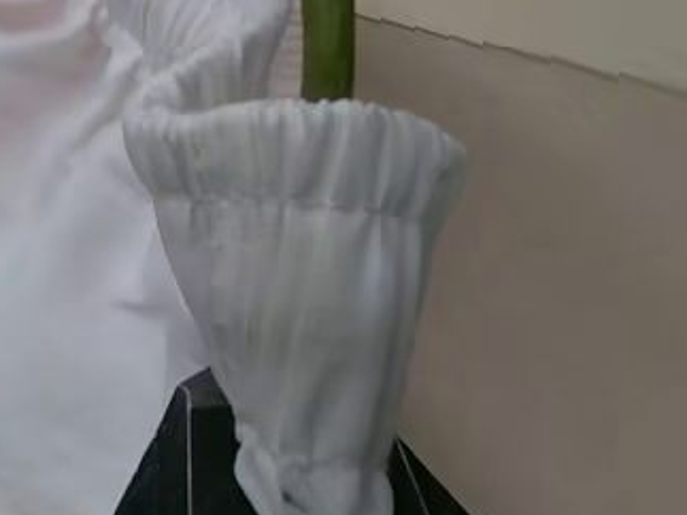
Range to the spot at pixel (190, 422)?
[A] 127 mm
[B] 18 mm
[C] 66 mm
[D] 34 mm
[C]

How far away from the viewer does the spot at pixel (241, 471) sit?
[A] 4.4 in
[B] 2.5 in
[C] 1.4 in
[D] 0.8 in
[B]

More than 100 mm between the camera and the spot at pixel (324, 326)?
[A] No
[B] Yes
[A]

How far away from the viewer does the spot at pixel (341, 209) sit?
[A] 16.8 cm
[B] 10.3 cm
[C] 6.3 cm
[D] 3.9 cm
[C]

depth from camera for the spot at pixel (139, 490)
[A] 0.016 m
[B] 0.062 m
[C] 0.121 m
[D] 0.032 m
[B]

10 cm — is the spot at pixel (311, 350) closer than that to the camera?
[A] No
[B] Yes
[B]

